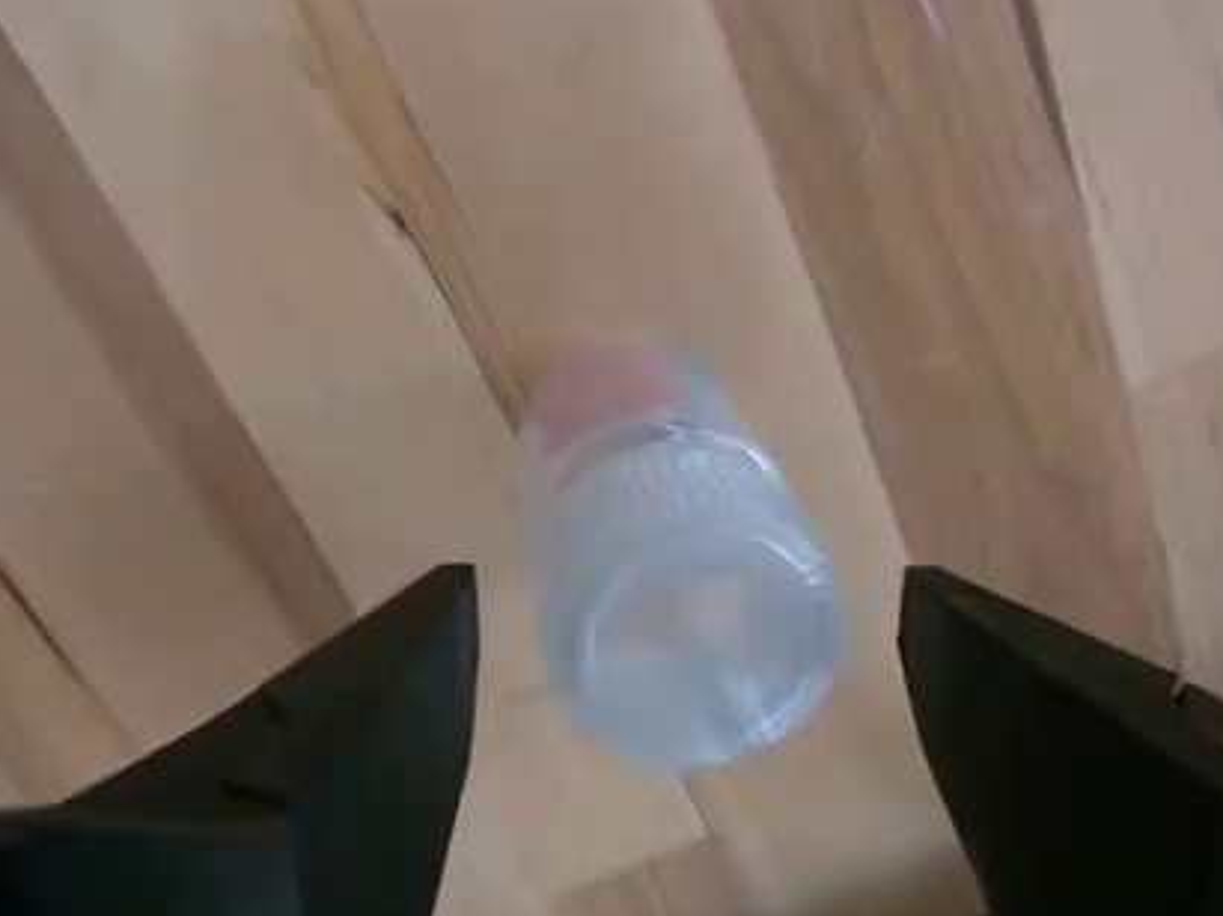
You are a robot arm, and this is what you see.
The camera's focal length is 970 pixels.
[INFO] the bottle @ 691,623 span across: 3 centimeters
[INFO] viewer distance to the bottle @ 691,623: 9 centimeters
